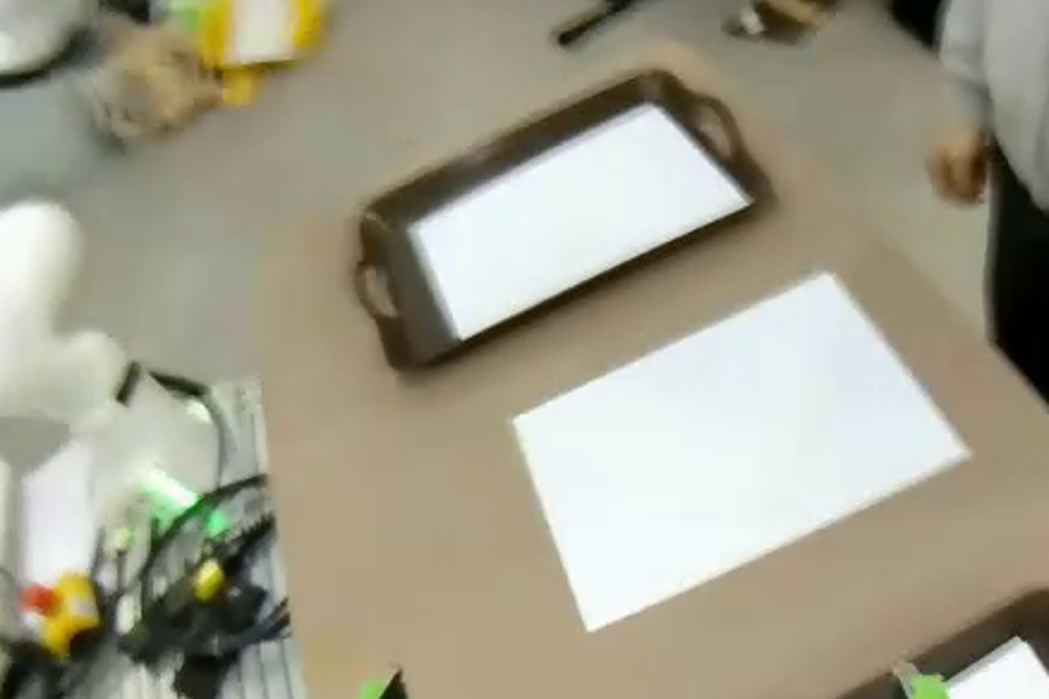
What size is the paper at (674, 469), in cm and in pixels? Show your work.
True size ~ 29.6 cm
Edge pixels: (551, 527), (902, 363)
Size in the image = sqrt((902 - 551)**2 + (527 - 363)**2) = 387 px
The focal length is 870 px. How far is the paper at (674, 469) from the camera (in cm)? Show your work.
Distance = focal length * true size / size in the image = 870 * 29.6 / 387 = 66.5 cm
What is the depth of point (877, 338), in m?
0.665
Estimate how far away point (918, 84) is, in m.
2.210
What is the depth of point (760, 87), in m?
2.367
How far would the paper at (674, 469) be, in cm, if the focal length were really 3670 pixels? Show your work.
Distance = focal length * true size / size in the image = 3670 * 29.6 / 387 = 280.7 cm
